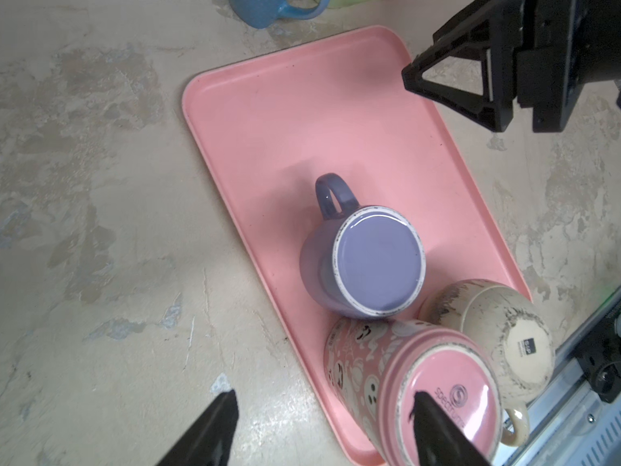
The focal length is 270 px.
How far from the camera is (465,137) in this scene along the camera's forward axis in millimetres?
339

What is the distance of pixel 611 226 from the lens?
1.238ft

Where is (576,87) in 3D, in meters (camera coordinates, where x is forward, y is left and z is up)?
(0.146, -0.153, 0.078)

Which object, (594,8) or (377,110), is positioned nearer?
(594,8)

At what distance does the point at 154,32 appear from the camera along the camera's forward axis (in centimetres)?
27.0

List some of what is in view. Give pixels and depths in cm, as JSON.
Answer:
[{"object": "pink patterned mug", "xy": [447, 395], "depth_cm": 15.9}, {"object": "cream speckled mug", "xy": [510, 323], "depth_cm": 20.5}, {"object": "purple mug", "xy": [376, 261], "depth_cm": 19.4}]

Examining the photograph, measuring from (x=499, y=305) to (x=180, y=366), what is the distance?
0.879 feet

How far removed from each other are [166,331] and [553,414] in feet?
1.421

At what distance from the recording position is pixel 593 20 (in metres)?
0.125

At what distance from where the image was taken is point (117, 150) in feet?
0.814

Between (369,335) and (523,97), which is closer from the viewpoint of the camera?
(523,97)

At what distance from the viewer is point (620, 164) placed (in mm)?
403

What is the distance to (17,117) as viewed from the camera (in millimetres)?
235

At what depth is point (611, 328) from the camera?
0.336m

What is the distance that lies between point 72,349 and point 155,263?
0.266ft

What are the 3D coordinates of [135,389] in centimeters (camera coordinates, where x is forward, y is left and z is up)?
(22.7, 13.9, -11.6)

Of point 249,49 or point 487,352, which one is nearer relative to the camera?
point 487,352

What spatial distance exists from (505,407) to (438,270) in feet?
0.413
